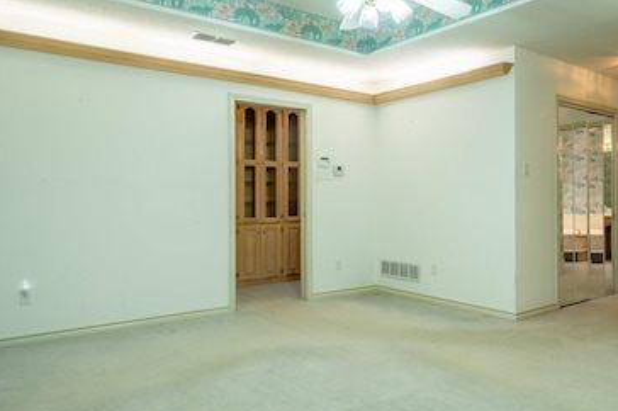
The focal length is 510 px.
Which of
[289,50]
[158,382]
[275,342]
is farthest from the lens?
[289,50]

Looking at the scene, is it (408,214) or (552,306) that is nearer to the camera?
(552,306)

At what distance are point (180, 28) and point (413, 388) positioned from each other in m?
3.40

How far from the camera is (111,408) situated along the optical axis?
299 centimetres

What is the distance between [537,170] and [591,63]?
4.52 feet

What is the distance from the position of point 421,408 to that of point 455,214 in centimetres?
278

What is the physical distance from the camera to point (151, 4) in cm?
399

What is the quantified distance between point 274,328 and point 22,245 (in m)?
2.07

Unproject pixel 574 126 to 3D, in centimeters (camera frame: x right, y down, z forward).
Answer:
(289, -86, 521)

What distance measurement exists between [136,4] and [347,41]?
6.55 feet

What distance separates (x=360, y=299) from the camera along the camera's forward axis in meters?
5.73

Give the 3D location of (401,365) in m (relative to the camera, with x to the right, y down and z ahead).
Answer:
(0.64, 1.09, 3.44)

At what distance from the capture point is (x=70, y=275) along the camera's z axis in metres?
4.51

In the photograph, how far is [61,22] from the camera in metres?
4.45

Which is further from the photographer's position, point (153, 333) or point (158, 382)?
point (153, 333)

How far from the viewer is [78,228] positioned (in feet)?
14.9

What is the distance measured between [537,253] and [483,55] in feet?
6.61

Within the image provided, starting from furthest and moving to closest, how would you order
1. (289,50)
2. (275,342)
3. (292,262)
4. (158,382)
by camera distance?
(292,262) → (289,50) → (275,342) → (158,382)

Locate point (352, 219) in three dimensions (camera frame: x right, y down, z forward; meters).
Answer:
(0.54, 0.17, 6.07)

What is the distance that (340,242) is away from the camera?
598 cm

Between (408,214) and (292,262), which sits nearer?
(408,214)

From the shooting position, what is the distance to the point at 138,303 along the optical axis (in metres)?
4.81

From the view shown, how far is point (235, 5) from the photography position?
4.37 m
